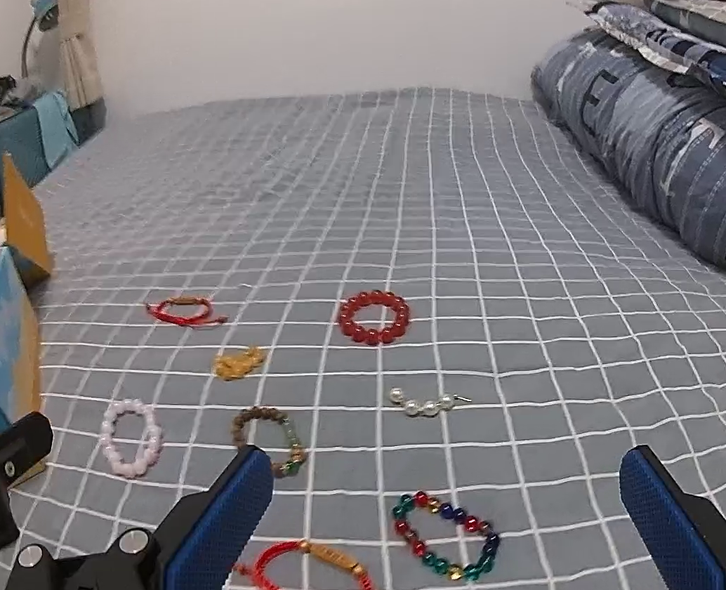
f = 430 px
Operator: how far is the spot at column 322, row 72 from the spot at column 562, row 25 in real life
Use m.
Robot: It's about 0.700 m.
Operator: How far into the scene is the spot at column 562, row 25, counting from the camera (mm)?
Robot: 971 mm from the camera.
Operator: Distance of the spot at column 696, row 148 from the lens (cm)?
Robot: The camera is 45.4 cm from the spot at column 696, row 148.
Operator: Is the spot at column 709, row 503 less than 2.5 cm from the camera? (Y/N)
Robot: N
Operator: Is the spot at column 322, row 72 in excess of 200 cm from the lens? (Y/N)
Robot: N
